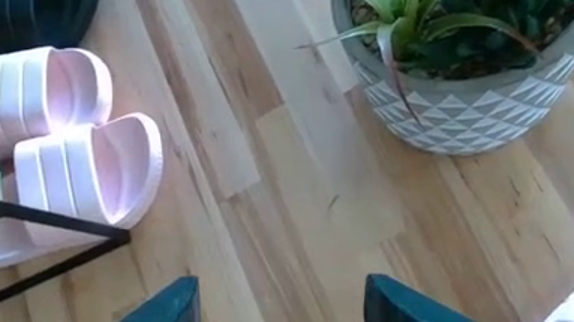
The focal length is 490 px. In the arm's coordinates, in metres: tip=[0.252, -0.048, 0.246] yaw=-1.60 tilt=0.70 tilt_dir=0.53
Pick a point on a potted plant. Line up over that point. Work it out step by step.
Potted plant: pixel (466, 17)
Spot straight below the gripper: (406, 312)
Offset right in the picture ~ 0.049 m
Offset up in the picture ~ 0.120 m
Picture right, in the arm's axes = (cos(yaw), sin(yaw)) = (cos(-1.60), sin(-1.60)) = (-0.029, -1.000)
Picture up, in the arm's axes = (-sin(yaw), cos(yaw)) = (1.000, -0.029)
Move = offset right * picture right + offset up * picture up = 0.049 * (-0.029, -1.000) + 0.120 * (1.000, -0.029) = (0.119, -0.052) m
New position = tip + move = (0.252, -0.048) + (0.119, -0.052) = (0.371, -0.100) m
Distance to move = sqrt(0.119**2 + (-0.052)**2) = 0.130 m
Lined up to begin with (within 0.02 m)? 0.130 >= 0.02, so no
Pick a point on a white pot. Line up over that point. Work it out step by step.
White pot: pixel (477, 113)
Spot straight below the gripper: (406, 312)
Offset right in the picture ~ 0.052 m
Offset up in the picture ~ 0.102 m
Picture right, in the arm's axes = (cos(yaw), sin(yaw)) = (cos(-1.60), sin(-1.60)) = (-0.029, -1.000)
Picture up, in the arm's axes = (-sin(yaw), cos(yaw)) = (1.000, -0.029)
Move = offset right * picture right + offset up * picture up = 0.052 * (-0.029, -1.000) + 0.102 * (1.000, -0.029) = (0.100, -0.055) m
New position = tip + move = (0.252, -0.048) + (0.100, -0.055) = (0.352, -0.103) m
Distance to move = sqrt(0.100**2 + (-0.055)**2) = 0.114 m
Lined up to begin with (within 0.02 m)? 0.114 >= 0.02, so no
